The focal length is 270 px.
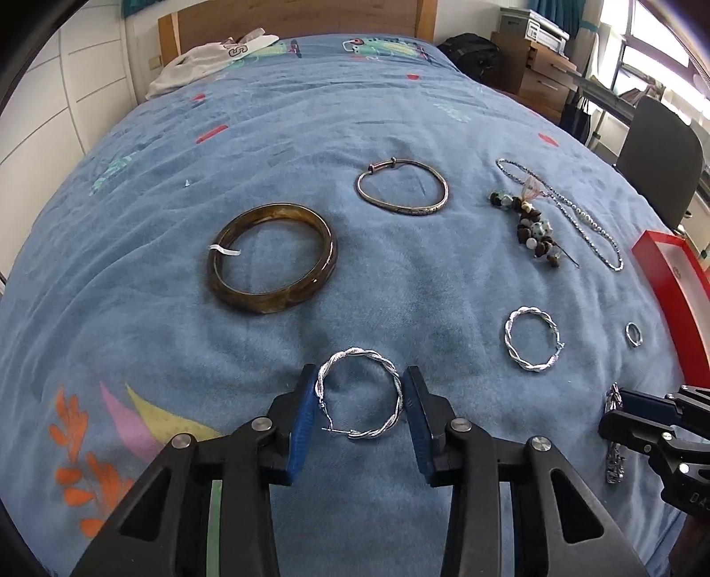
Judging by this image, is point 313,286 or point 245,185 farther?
point 245,185

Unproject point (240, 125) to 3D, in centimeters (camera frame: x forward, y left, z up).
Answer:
(26.5, 14.9, 22.1)

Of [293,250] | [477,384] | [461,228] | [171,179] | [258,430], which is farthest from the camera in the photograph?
[171,179]

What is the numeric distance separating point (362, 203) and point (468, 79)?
3.250 ft

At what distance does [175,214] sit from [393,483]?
0.724ft

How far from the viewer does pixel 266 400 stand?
0.109m

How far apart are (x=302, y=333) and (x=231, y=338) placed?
0.117 ft

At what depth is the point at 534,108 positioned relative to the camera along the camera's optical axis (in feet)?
3.769

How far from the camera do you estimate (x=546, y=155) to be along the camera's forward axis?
292 mm

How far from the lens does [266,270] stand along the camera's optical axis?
142 millimetres

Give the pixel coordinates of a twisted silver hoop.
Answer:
[360, 392]

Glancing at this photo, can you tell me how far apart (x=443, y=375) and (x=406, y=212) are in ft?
0.363

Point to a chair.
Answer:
[656, 160]

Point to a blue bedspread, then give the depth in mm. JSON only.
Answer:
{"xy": [132, 310], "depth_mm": 122}

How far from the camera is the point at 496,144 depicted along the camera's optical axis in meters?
0.272

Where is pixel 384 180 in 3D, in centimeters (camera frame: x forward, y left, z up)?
(19.4, -1.8, 9.3)

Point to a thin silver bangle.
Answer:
(401, 187)

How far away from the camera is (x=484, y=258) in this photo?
0.517ft

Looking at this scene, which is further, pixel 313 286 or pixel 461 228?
pixel 461 228

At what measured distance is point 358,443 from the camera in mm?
103

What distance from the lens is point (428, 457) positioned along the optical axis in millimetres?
69

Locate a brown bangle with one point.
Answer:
[272,257]
